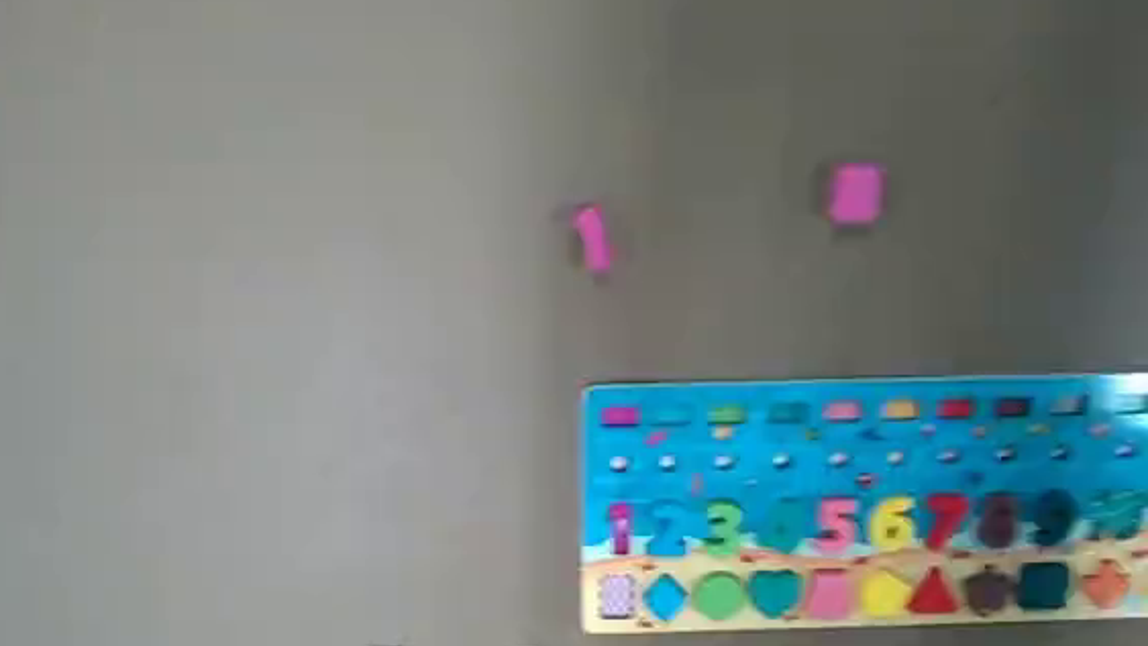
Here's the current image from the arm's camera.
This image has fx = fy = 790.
the pink rectangular block at (855,204) real width: 0.033 m.
3D dist the pink rectangular block at (855,204) to the board at (932,500): 0.212 m.
